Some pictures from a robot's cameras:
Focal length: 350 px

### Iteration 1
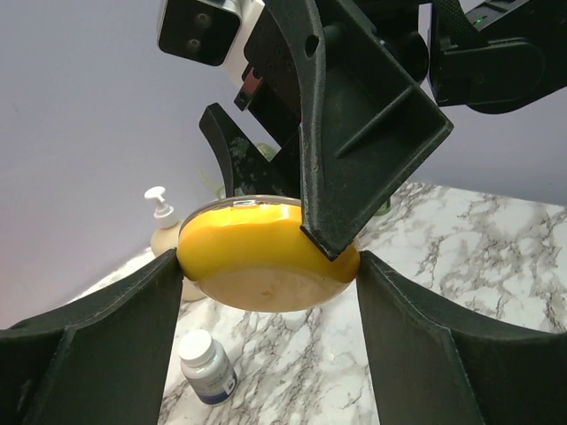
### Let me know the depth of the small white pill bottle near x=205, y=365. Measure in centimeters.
37.4

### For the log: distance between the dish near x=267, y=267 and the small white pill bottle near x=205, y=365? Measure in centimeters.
30.7


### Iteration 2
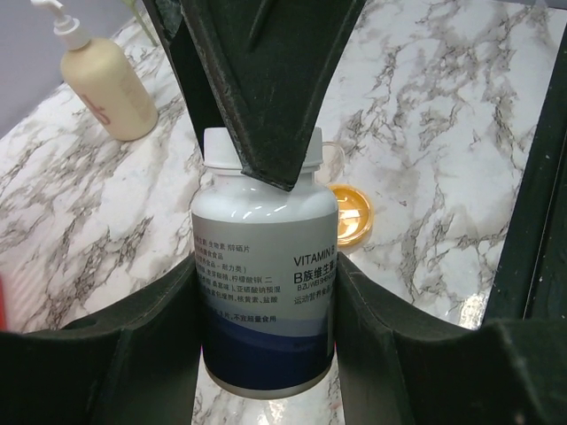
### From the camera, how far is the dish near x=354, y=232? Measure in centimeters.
37.7

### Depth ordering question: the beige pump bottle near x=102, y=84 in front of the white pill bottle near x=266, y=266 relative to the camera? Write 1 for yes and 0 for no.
0

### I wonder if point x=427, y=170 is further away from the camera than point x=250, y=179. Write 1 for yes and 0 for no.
1

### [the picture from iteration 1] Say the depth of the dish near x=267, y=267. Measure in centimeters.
11.6

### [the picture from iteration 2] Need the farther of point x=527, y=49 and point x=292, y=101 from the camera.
point x=527, y=49


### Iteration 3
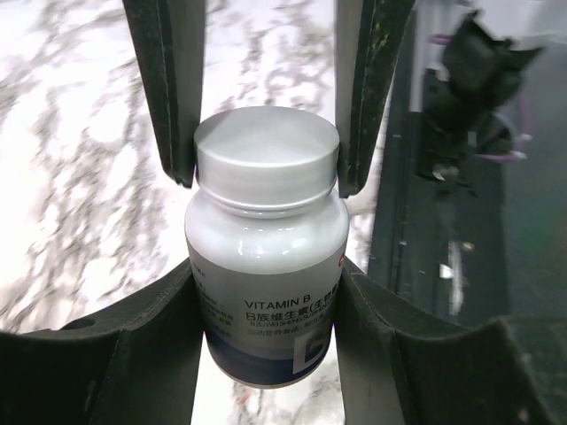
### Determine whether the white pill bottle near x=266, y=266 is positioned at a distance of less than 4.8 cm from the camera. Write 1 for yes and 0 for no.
0

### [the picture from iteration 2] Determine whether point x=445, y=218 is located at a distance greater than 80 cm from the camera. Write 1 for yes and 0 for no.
0

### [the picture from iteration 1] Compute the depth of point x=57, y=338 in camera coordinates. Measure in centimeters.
6.6

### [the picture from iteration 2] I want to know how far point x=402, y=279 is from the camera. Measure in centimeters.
35.3

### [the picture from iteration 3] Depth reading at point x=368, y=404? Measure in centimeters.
7.8

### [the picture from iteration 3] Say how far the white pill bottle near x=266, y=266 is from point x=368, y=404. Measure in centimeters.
3.9

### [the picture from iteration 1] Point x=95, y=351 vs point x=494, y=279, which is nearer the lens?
point x=95, y=351

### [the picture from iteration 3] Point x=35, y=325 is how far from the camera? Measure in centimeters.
30.9

